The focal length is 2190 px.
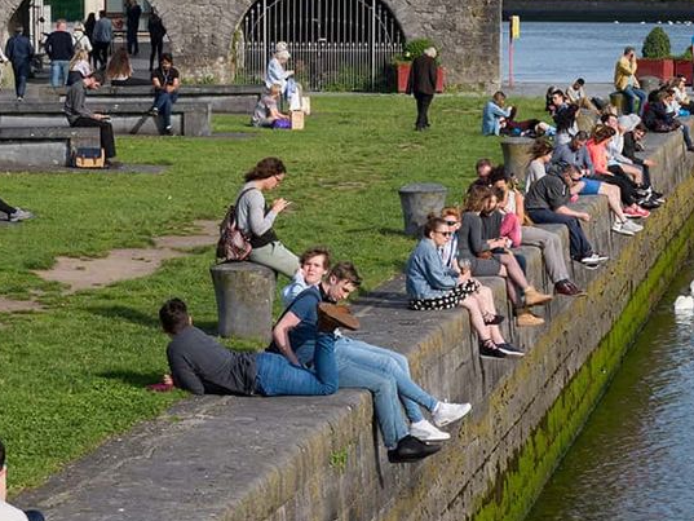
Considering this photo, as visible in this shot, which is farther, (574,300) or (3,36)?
(3,36)

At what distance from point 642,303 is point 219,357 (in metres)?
15.9

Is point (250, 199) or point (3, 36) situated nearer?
point (250, 199)

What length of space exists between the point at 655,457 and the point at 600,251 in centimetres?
414

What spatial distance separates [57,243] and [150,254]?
3.25 ft

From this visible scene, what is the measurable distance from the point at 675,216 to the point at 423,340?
19638 millimetres

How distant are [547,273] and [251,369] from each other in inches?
300

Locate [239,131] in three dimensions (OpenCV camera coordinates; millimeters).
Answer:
(-1751, -2117, 36039)

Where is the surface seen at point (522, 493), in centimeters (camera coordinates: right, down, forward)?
(148, 196, 1845)

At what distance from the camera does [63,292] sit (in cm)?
1857

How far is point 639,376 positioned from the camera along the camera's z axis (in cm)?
2515

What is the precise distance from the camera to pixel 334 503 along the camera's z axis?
39.9 ft

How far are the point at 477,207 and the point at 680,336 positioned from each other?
999 centimetres

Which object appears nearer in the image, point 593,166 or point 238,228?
point 238,228

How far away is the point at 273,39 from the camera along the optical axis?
47332mm

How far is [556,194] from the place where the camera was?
2270cm

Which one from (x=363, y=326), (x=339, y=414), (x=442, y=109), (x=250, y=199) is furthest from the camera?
(x=442, y=109)

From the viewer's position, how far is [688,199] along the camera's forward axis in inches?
1432

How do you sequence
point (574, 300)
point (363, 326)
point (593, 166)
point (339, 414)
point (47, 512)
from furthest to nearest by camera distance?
point (593, 166) > point (574, 300) > point (363, 326) > point (339, 414) > point (47, 512)

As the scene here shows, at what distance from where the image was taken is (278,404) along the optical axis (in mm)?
12759

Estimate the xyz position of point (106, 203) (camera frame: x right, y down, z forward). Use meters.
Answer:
(-2.73, -0.65, 25.19)

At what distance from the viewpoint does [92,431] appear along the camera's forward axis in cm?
1252

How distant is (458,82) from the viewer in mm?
46863
